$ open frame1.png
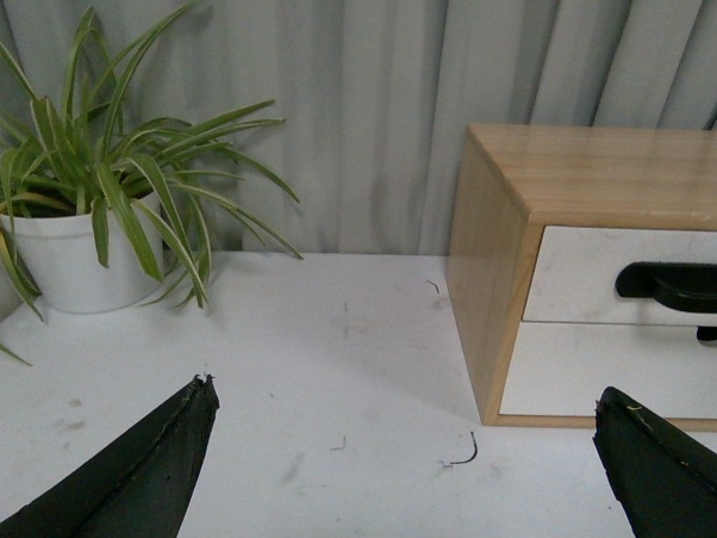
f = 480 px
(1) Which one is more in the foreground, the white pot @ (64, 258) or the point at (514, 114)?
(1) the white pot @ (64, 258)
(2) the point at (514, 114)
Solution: (1)
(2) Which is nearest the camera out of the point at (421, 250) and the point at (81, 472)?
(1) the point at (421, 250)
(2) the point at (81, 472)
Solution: (2)
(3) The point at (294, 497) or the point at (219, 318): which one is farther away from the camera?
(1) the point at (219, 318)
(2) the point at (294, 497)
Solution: (1)
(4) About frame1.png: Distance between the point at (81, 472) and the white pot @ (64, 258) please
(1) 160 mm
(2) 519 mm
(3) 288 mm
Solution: (2)
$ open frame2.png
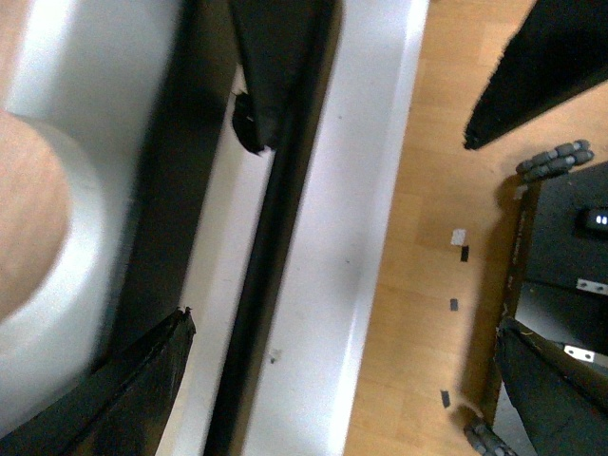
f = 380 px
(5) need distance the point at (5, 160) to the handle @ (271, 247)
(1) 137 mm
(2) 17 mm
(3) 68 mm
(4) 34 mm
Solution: (1)
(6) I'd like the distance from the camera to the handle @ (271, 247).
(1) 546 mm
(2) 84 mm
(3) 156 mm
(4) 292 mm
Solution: (2)
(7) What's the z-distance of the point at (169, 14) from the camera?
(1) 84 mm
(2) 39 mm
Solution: (1)
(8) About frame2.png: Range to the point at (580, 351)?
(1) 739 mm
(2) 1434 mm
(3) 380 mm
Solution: (1)
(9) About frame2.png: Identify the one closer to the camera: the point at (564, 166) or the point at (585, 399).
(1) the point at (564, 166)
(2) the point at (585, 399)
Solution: (2)
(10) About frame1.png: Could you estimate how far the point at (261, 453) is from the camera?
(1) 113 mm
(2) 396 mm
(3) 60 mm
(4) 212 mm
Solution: (2)
